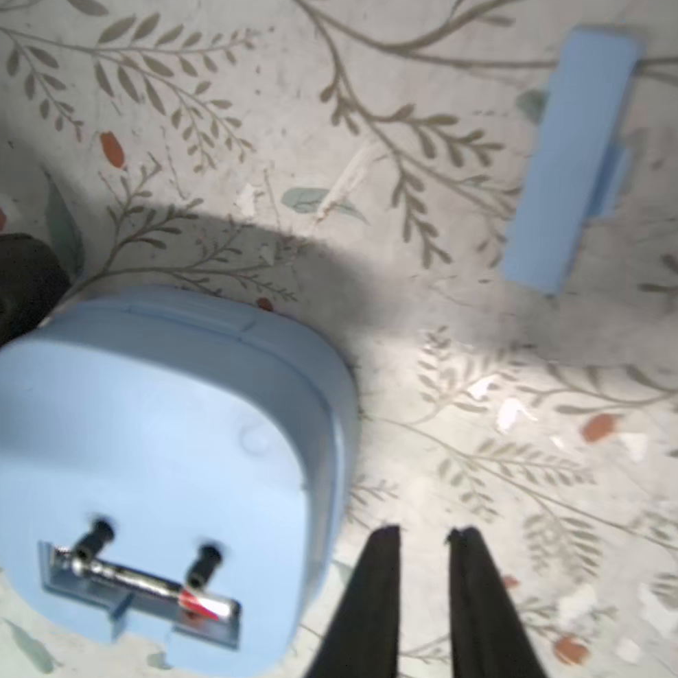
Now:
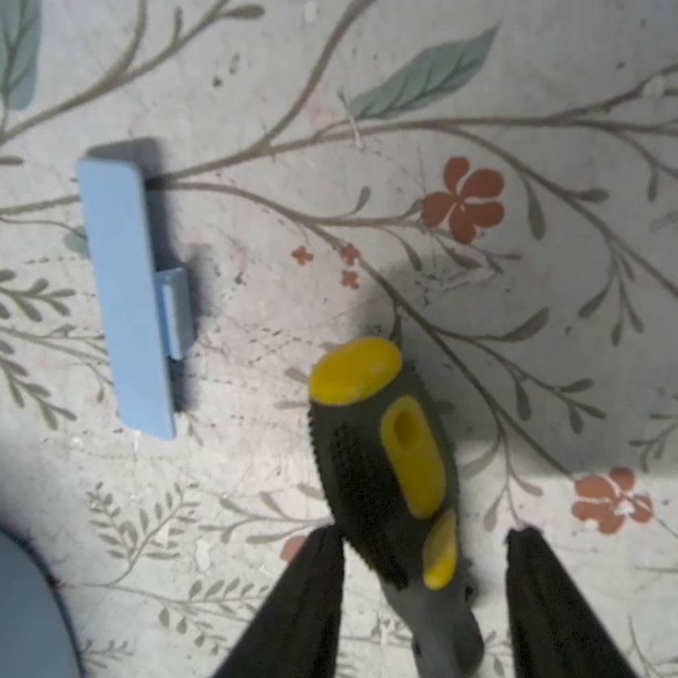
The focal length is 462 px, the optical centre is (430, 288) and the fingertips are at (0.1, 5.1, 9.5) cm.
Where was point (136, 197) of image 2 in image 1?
[625, 72]
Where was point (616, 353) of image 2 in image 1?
out of view
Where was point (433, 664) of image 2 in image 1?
out of view
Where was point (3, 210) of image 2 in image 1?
[474, 62]
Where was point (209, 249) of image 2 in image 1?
[643, 133]
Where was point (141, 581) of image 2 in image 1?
[439, 428]
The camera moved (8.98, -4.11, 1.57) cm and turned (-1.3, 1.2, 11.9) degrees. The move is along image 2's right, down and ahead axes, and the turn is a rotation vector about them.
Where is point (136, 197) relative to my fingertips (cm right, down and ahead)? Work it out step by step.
Match in image 1: (625, 72)
Lens distortion: small
With the camera's turn undone = (625, 72) rotated by (1.3, -1.2, -11.9) degrees = (566, 26)
Disparity in x = 566 - 136 = 430 px
Pixels from centre = 566 - 430 = 136 px
Depth = (focal length · move right - pixels from centre · move ahead) / disparity = (462 · 8.98 - 136 · 1.57) / 430 = (4148.76 - 213.52) / 430 = 3935.24 / 430 = 9.2 cm
Right of the camera = (x - centre x) · depth / focal length = (136 - 430) · 9.2 / 462 = -5.9 cm
Down from the camera = (y - centre y) · depth / focal length = (197 - 288) · 9.2 / 462 = -1.8 cm
From the fingertips = (right, down, depth) - fingertips = (-5.9, -1.8, 9.2) - (0.1, 5.1, 9.5) = (-6.0, -6.9, -0.3) cm
Between the fingers? no
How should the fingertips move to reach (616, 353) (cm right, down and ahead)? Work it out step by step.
Match in image 1: out of view, so can't triangulate
Depth by eye ≈ 10.3 cm
Right of the camera ≈ 4.2 cm
Down from the camera ≈ 1.3 cm
From the fingertips = (right, down, depth) - fingertips = (4.2, 1.3, 10.3) - (0.1, 5.1, 9.5) = (4.1, -3.8, 0.8) cm
Between the fingers? no
